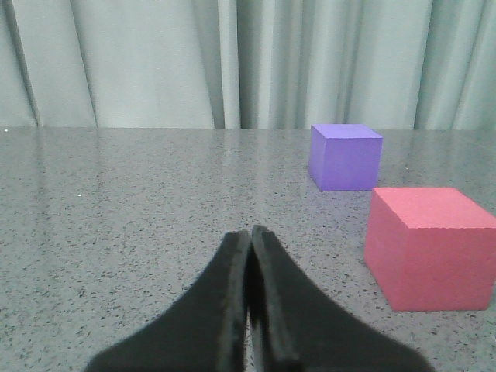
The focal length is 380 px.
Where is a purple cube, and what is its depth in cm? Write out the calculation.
Pixel: (345, 153)
Opposite edges: (310, 157), (380, 157)
Size in the image = 380 - 310 = 70 px
Real size ≈ 7.8 cm
Distance from the camera = focal length × real size / size in the image = 380 × 7.8 / 70 = 42.3 cm
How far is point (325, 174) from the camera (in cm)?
40.2
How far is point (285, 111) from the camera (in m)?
0.687
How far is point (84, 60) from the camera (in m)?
0.613
